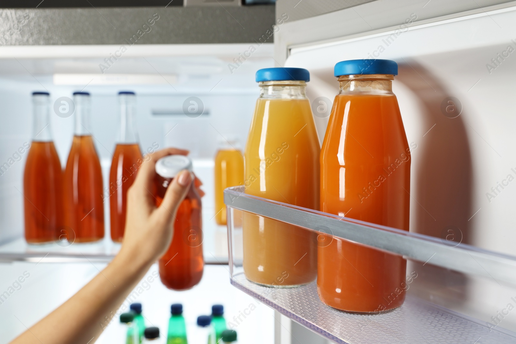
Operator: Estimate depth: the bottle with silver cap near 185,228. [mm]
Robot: It's roughly 635 mm from the lens.
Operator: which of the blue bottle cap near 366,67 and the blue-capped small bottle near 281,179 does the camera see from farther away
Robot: The blue-capped small bottle is further.
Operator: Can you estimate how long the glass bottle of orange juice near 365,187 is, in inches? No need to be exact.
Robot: It's 7 in long.
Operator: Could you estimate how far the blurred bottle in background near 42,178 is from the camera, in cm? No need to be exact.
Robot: I'd estimate 69 cm.
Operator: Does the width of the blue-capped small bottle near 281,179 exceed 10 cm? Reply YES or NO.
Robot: NO.
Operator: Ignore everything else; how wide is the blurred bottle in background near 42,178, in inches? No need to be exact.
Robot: Somewhere near 2 in.
